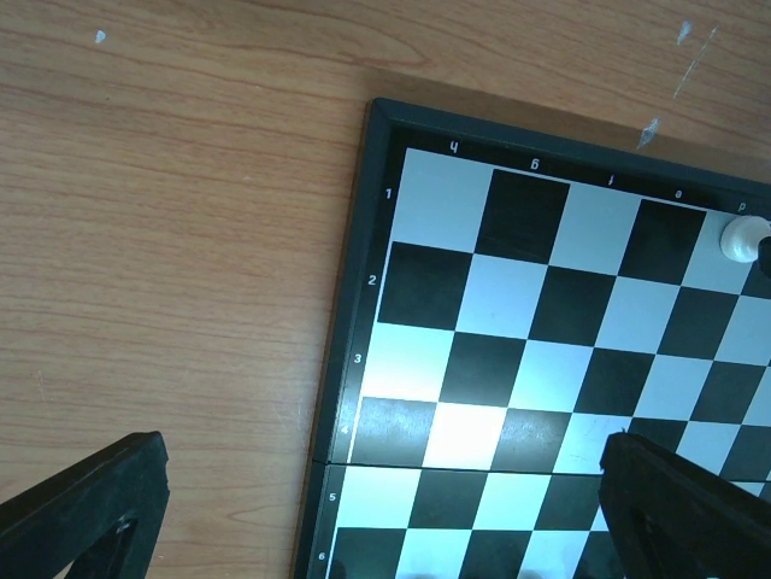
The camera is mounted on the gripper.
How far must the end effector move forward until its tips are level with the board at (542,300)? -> 98mm.
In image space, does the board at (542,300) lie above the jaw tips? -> Yes.
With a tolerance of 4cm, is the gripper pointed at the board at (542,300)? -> No.
